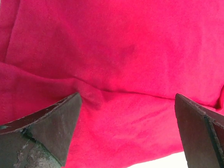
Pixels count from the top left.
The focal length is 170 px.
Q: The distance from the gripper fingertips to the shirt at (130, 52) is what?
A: 4.7cm.
